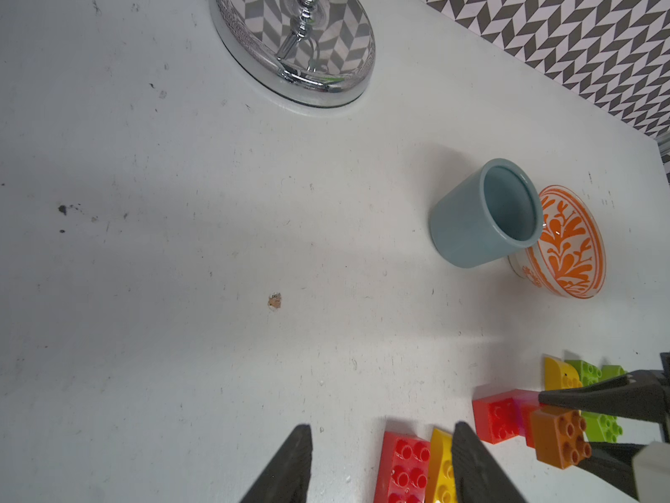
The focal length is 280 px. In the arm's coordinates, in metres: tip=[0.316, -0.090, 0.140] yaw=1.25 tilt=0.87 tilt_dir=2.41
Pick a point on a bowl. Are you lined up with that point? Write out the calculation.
Bowl: at (563, 264)
Spot straight below the gripper: (294, 396)
Error right in the picture ≈ 0.299 m
Error up in the picture ≈ 0.128 m
Picture right, in the arm's axes = (cos(yaw), sin(yaw)) = (cos(1.25), sin(1.25)) = (0.315, 0.949)
Picture up, in the arm's axes = (-sin(yaw), cos(yaw)) = (-0.949, 0.315)
Move = error right × picture right + error up × picture up = 0.299 × (0.315, 0.949) + 0.128 × (-0.949, 0.315) = (-0.027, 0.324) m
Goal = tip + move = (0.316, -0.090) + (-0.027, 0.324) = (0.289, 0.234) m
Distance to move = √((-0.027)² + 0.324²) = 0.325 m
Lined up (within 0.02 m)? 0.325 ≥ 0.02, so no
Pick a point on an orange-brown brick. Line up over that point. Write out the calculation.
Orange-brown brick: at (557, 425)
Spot straight below the gripper: (294, 396)
Error right in the picture ≈ 0.177 m
Error up in the picture ≈ -0.019 m
Picture right, in the arm's axes = (cos(yaw), sin(yaw)) = (cos(1.25), sin(1.25)) = (0.315, 0.949)
Picture up, in the arm's axes = (-sin(yaw), cos(yaw)) = (-0.949, 0.315)
Move = error right × picture right + error up × picture up = 0.177 × (0.315, 0.949) + (-0.019) × (-0.949, 0.315) = (0.074, 0.162) m
Goal = tip + move = (0.316, -0.090) + (0.074, 0.162) = (0.390, 0.072) m
Distance to move = √(0.074² + 0.162²) = 0.178 m
Lined up before moving (within 0.02 m)? 0.178 ≥ 0.02, so no
